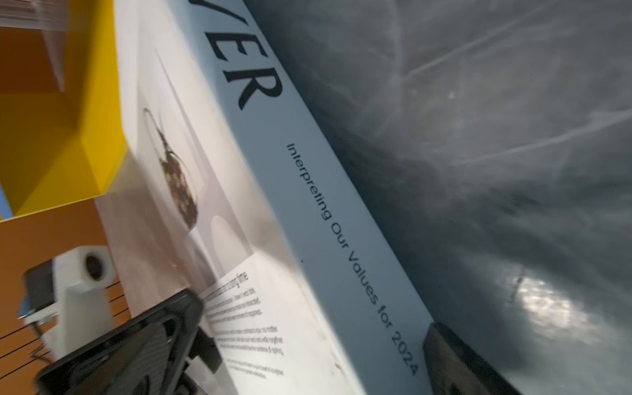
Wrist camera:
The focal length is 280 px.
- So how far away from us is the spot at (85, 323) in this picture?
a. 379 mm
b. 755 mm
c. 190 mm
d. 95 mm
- c. 190 mm
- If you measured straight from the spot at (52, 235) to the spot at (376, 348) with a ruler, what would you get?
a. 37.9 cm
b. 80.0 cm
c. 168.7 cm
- b. 80.0 cm
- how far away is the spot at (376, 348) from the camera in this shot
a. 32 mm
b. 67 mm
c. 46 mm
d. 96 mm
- d. 96 mm
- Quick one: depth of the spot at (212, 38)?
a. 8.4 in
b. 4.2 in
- b. 4.2 in
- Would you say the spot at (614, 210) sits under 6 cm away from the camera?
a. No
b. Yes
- a. No
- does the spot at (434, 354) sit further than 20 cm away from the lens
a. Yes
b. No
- b. No
